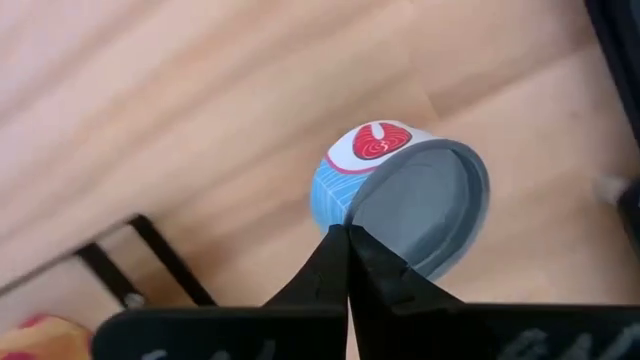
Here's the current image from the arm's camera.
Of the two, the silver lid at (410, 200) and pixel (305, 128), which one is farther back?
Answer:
It's pixel (305, 128).
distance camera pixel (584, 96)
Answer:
I'd estimate 14.5cm.
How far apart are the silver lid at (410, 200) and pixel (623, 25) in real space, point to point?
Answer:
I get 10.9cm.
